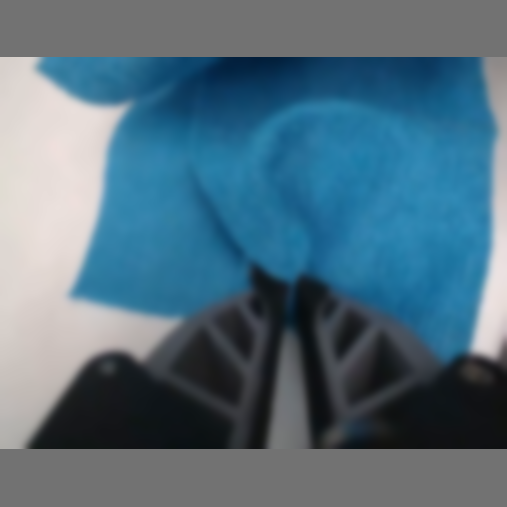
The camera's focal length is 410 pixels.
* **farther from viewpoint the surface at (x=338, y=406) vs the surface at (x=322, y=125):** The surface at (x=322, y=125).
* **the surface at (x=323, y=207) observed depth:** 12.8 centimeters.
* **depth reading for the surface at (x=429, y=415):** 6.5 centimeters.
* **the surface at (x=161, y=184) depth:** 13.8 centimeters.
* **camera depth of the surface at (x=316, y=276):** 12.6 centimeters.
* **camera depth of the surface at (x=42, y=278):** 13.5 centimeters.
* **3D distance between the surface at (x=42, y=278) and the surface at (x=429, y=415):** 12.1 centimeters.
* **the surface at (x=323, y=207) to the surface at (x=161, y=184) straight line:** 5.5 centimeters.
